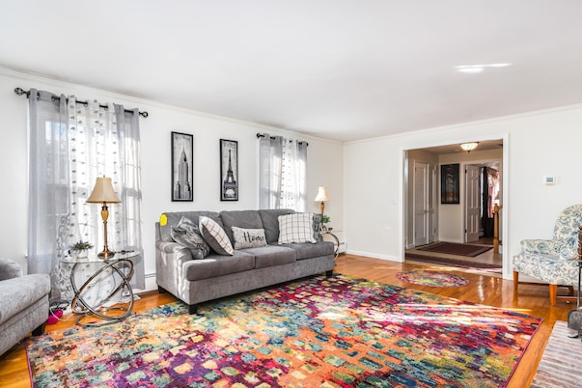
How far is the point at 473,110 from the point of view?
4238 millimetres

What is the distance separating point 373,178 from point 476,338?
12.7ft

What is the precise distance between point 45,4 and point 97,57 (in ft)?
2.44

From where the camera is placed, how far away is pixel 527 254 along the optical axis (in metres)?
3.83

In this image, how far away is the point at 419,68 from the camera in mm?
2841

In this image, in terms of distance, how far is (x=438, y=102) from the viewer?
153 inches

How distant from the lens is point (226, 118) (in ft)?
15.1

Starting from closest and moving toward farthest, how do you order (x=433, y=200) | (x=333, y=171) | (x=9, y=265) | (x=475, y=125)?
(x=9, y=265), (x=475, y=125), (x=333, y=171), (x=433, y=200)

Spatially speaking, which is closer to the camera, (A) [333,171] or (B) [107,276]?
(B) [107,276]

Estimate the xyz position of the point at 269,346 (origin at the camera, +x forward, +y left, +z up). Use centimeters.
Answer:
(237, 17, -119)

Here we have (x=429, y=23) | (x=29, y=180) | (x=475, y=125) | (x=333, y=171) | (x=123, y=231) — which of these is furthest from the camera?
(x=333, y=171)

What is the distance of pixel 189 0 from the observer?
1.86 m

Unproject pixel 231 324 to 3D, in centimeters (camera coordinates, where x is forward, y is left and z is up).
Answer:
(278, 55, -119)

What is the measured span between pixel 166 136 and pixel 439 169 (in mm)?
7278

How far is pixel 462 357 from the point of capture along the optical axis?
7.37ft

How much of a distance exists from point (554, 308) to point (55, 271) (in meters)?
5.19

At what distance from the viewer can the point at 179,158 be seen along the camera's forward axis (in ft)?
13.5

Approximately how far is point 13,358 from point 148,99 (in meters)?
2.89

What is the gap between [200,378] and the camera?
1957 millimetres

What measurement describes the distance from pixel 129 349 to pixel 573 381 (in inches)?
120

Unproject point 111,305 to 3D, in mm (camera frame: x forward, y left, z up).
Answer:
(3271, 1936, -1201)

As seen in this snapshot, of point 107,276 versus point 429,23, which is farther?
point 107,276

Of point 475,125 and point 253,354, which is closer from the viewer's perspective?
point 253,354
